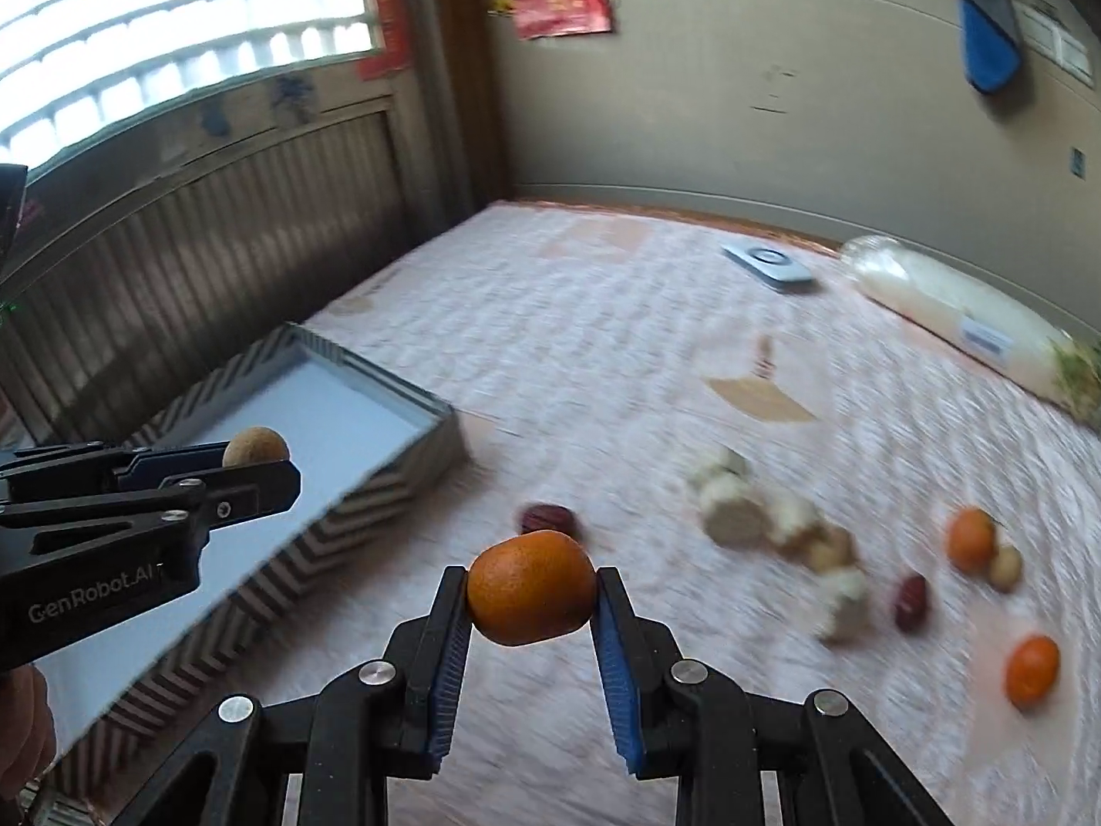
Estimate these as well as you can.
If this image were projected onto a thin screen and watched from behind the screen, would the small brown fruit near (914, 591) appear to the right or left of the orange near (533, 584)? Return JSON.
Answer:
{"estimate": "left"}
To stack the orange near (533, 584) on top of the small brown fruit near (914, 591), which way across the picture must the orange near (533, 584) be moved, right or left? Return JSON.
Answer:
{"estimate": "right"}
